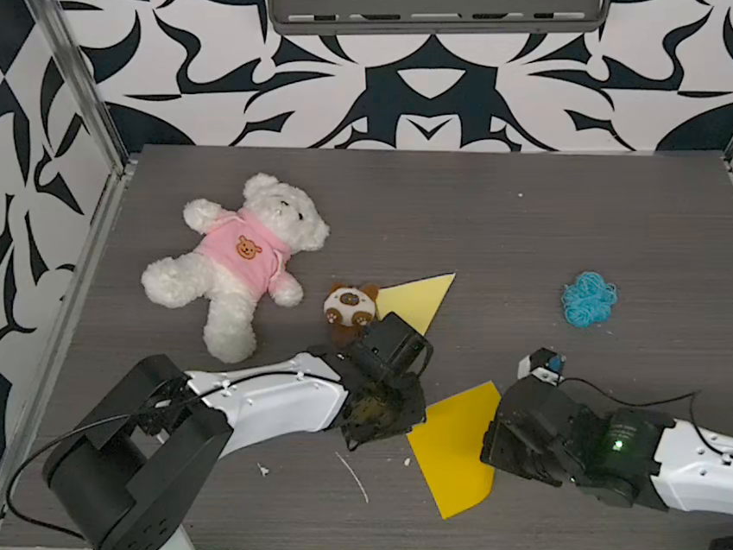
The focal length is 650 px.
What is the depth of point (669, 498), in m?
0.563
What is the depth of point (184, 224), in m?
0.978
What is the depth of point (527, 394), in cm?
68.3
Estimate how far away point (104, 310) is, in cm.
103.5
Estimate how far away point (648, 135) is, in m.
1.246
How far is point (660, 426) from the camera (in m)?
0.592
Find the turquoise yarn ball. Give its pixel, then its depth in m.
(587, 301), 0.999 m
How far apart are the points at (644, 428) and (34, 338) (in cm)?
88.9
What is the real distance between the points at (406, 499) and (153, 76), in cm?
79.9
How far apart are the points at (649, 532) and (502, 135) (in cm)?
70.8
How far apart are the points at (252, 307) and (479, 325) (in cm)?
34.3
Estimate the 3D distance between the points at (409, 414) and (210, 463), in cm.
38.0
